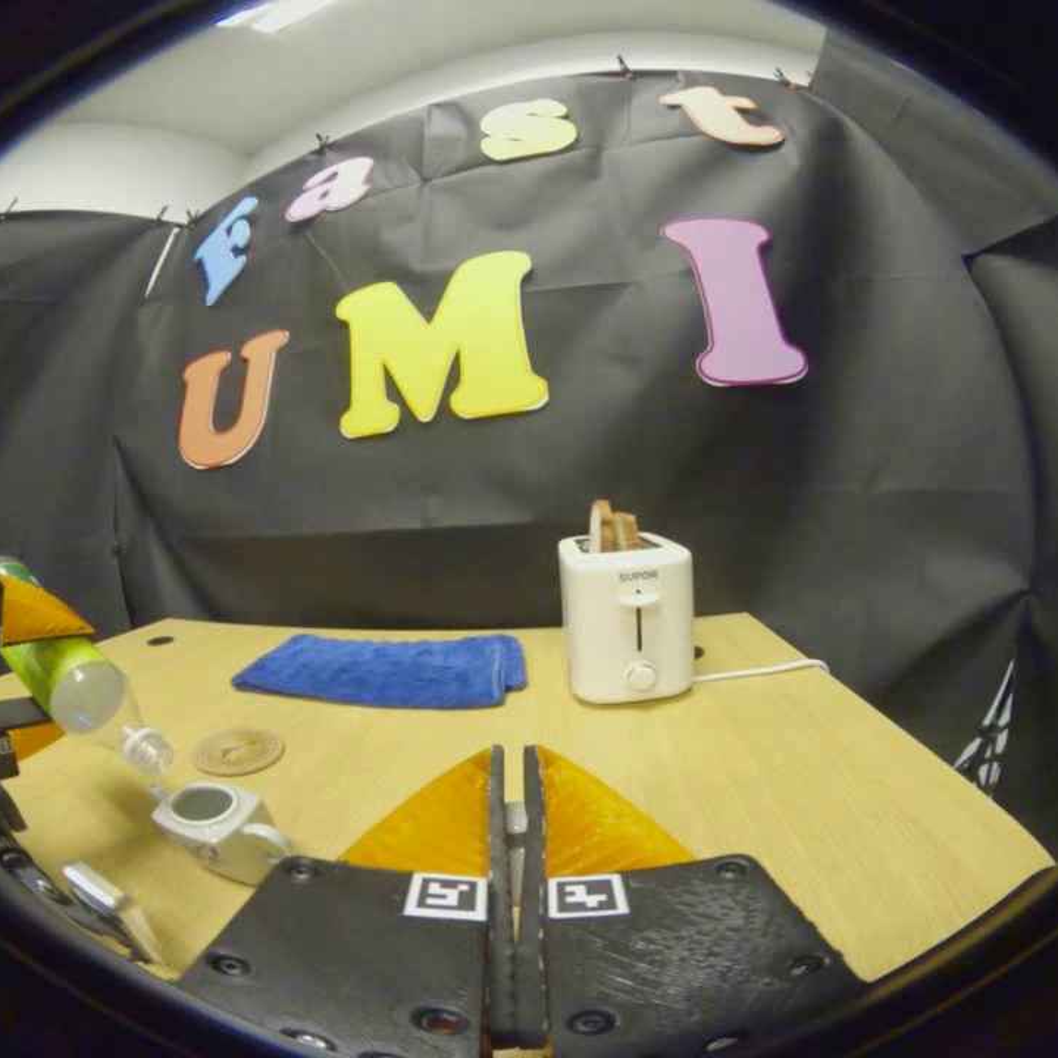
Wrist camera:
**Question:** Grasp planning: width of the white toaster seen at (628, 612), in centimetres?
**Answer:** 12.3

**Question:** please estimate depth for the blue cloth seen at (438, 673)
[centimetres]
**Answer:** 51.5

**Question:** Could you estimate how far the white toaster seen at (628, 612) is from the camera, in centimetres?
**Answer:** 41.3

